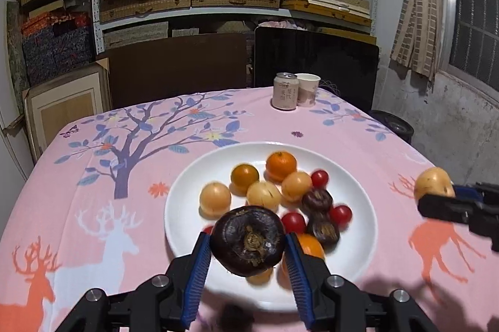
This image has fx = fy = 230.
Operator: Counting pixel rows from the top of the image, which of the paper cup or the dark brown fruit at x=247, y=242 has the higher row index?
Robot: the dark brown fruit
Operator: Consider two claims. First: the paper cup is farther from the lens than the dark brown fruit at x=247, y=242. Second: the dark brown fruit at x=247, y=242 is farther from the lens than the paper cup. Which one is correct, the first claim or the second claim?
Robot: the first claim
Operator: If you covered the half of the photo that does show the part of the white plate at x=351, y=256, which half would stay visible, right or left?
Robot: left
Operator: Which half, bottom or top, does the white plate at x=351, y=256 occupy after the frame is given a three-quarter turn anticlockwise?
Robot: bottom
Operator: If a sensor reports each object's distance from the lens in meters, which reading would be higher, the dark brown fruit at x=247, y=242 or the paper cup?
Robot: the paper cup
